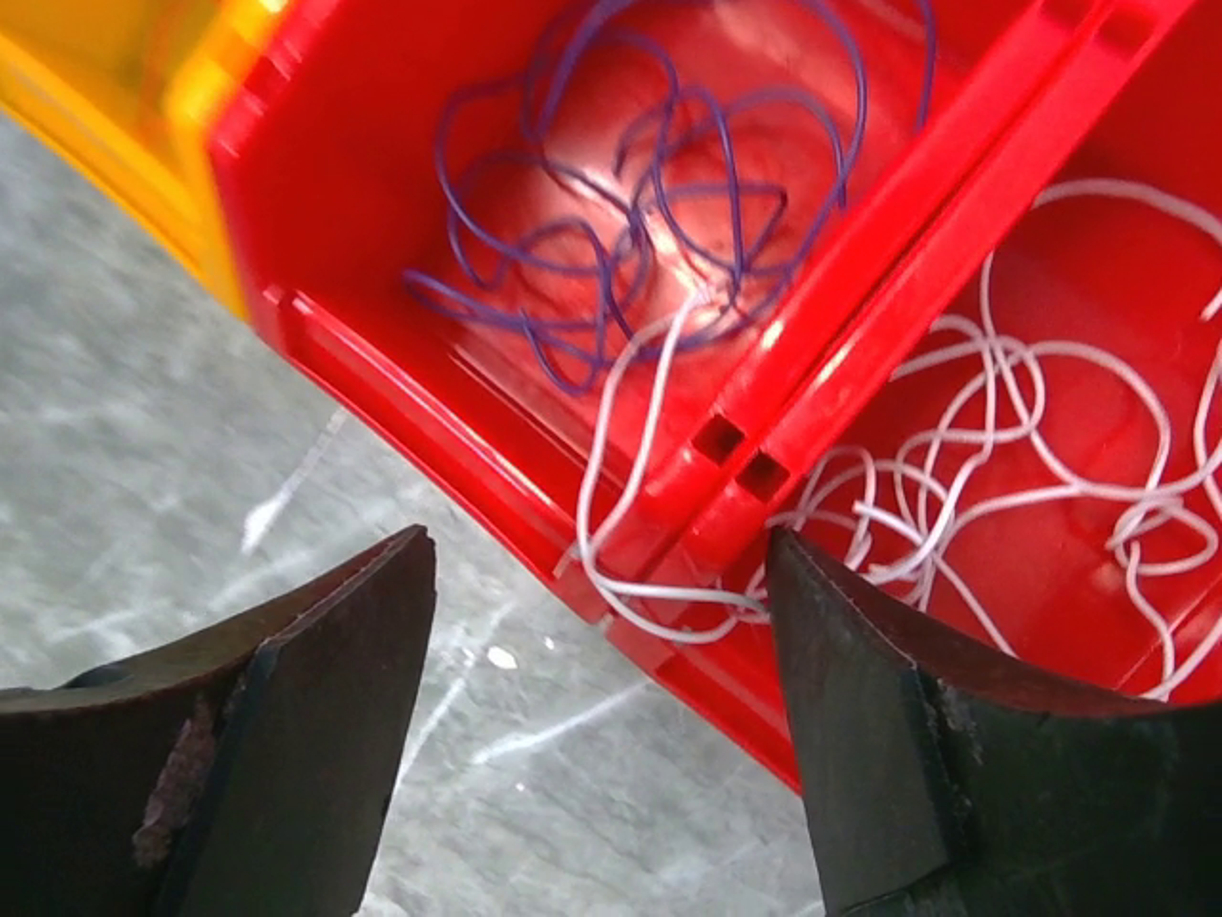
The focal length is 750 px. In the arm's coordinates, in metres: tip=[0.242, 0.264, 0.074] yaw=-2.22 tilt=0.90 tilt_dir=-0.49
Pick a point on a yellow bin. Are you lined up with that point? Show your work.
Yellow bin: pixel (121, 85)
Where the gripper would land if it went straight down: (600, 548)
Offset right in the picture ≈ -0.154 m
Offset up in the picture ≈ 0.129 m
Picture right, in the arm's axes = (cos(yaw), sin(yaw)) = (cos(-2.22), sin(-2.22)) = (-0.605, -0.797)
Picture up, in the arm's axes = (-sin(yaw), cos(yaw)) = (0.797, -0.605)
Move = offset right × picture right + offset up × picture up = -0.154 × (-0.605, -0.797) + 0.129 × (0.797, -0.605) = (0.196, 0.045) m
Goal = tip + move = (0.242, 0.264) + (0.196, 0.045) = (0.438, 0.309) m
Distance to move = √(0.196² + 0.045²) = 0.201 m
Lined up (within 0.02 m)? 0.201 ≥ 0.02, so no
